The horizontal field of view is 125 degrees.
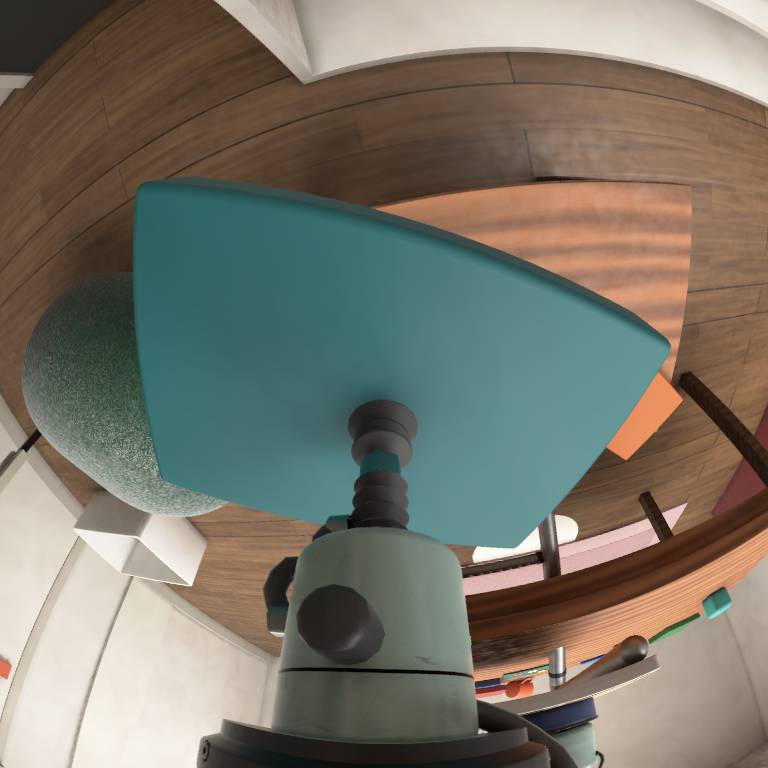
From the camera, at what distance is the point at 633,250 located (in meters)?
0.403

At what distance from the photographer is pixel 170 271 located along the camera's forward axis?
92 millimetres

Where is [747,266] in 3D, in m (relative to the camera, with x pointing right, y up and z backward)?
(1.503, 0.486, -0.825)

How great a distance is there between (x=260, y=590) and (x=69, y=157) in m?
2.745

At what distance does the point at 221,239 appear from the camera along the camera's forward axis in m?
0.088

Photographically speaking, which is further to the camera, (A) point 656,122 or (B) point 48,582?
(B) point 48,582

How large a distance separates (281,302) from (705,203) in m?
1.455

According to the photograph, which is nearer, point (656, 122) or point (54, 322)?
point (54, 322)

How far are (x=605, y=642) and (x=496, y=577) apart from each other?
1.182m

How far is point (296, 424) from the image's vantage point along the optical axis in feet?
0.409

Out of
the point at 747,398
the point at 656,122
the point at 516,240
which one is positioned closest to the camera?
the point at 516,240

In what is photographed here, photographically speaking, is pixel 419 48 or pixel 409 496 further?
pixel 419 48

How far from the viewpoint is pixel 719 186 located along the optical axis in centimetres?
69.0

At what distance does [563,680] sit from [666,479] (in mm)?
1379

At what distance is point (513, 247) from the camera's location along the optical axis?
1.371 feet

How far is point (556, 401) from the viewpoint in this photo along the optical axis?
0.118 meters

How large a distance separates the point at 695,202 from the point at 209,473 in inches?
57.35

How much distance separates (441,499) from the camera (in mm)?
148

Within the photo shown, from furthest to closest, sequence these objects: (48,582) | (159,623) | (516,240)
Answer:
(159,623)
(48,582)
(516,240)

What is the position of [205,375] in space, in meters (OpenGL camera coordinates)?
(-0.063, 0.003, -0.113)

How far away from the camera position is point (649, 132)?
2.150 feet

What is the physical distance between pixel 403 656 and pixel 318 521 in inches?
4.78

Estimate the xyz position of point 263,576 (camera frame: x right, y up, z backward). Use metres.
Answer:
(-0.806, -1.287, -2.008)
